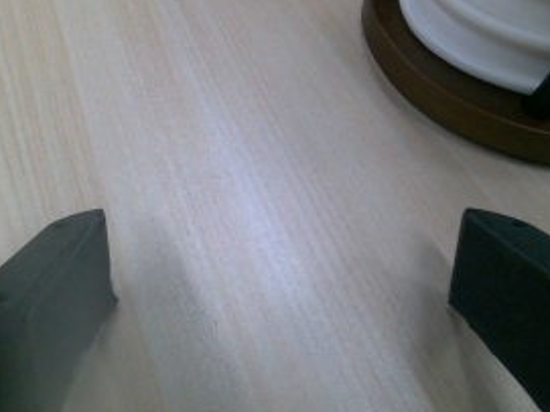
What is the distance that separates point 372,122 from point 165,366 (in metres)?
0.085

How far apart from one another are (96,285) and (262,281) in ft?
0.125

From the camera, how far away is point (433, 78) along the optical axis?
12.2 cm

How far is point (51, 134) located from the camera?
4.73 inches

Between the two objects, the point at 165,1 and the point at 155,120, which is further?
the point at 165,1

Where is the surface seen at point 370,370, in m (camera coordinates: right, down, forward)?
(0.020, 0.035, 0.094)

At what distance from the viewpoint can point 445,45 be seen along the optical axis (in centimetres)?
12.1

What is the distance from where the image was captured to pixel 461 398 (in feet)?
0.304

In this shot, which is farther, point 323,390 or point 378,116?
point 378,116

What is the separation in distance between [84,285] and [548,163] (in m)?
0.118

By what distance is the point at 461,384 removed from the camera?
0.094 metres

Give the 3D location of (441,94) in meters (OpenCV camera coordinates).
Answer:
(0.044, -0.030, 0.121)

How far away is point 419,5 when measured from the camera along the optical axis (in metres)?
0.125

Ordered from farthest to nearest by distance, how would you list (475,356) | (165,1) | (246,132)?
(165,1)
(246,132)
(475,356)

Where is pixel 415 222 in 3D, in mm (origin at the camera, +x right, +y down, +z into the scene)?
(35, 4, 113)

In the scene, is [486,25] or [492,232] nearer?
[492,232]

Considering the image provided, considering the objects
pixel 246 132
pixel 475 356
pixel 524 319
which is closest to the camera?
pixel 524 319

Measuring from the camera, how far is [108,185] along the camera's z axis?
0.113 m

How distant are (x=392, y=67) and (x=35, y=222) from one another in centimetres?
10.7

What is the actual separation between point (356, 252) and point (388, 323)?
0.018 meters

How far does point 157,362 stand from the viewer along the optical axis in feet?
0.303

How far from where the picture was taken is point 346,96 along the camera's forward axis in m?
0.132
